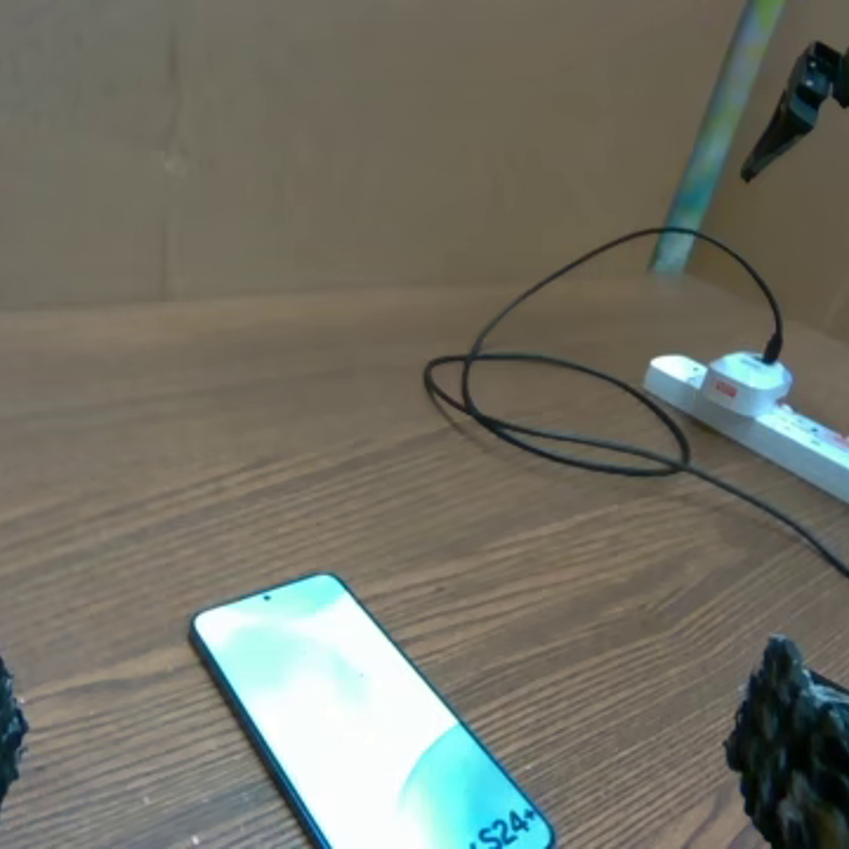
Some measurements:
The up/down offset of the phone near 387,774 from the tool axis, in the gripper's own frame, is 17 centimeters down.
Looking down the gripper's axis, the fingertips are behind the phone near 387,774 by 12 centimeters.
